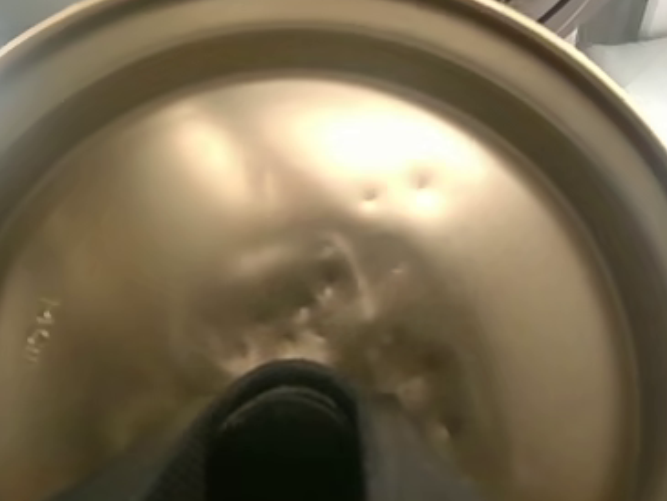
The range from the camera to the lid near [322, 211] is fourteen centimetres.
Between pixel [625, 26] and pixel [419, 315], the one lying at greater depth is pixel [625, 26].
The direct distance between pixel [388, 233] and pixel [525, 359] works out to four centimetres.
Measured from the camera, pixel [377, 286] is fourteen centimetres away.
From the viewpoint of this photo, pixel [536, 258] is fourteen centimetres away.
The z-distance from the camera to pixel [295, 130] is fourteen centimetres.
